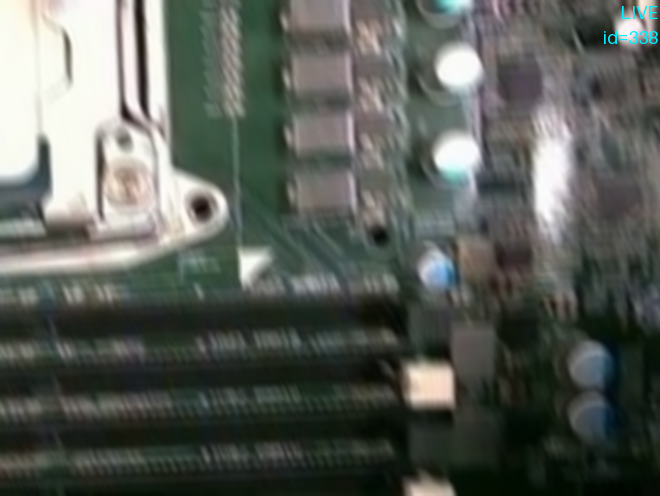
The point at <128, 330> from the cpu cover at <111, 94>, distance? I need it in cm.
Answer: Roughly 4.2 centimeters
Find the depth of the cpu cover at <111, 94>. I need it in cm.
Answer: Roughly 16.5 centimeters
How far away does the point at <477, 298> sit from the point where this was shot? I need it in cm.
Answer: Roughly 18.3 centimeters
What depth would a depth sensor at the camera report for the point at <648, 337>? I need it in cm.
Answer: Roughly 18.8 centimeters
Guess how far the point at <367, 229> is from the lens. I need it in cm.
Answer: Roughly 17.9 centimeters
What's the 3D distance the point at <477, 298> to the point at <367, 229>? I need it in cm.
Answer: Roughly 2.4 centimeters
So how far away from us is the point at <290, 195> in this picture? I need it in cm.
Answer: Roughly 17.4 centimeters
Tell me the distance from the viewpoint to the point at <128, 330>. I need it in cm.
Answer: Roughly 17.3 centimeters
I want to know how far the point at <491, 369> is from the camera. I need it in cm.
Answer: Roughly 17.9 centimeters
